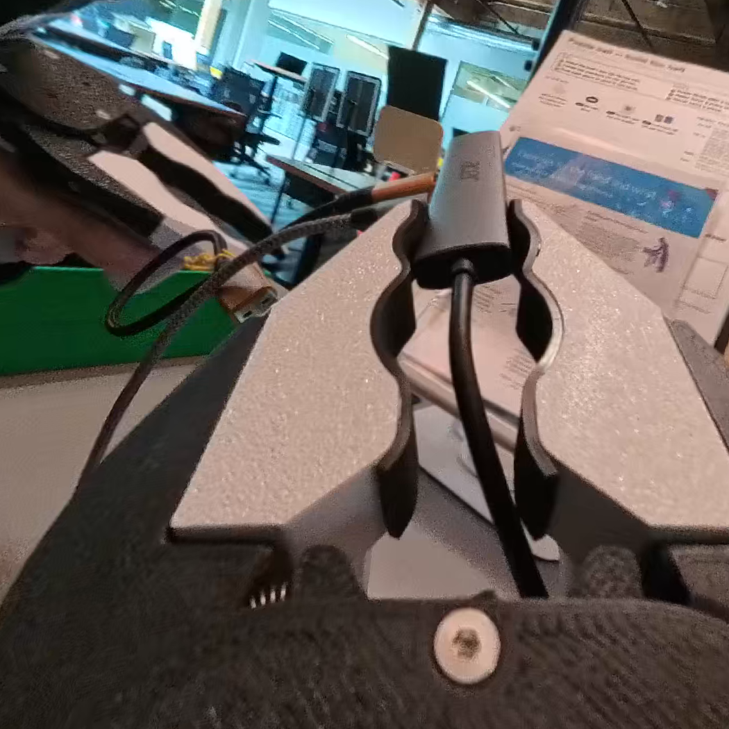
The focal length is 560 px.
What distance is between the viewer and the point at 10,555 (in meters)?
0.39

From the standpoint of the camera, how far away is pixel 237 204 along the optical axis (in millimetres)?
326

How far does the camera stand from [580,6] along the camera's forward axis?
0.78 metres

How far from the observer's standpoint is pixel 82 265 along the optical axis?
0.59 m

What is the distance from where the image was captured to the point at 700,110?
48.6cm

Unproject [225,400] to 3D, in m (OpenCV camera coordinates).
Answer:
(-0.018, 0.003, 0.085)

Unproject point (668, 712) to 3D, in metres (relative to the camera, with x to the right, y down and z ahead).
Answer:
(0.026, 0.028, 0.048)

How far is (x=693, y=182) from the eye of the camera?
458 millimetres

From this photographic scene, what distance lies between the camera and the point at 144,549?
0.233ft

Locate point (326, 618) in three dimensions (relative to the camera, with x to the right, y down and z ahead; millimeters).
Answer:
(-2, 22, 58)

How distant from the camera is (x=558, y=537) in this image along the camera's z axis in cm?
7.7

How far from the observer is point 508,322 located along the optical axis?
499 millimetres
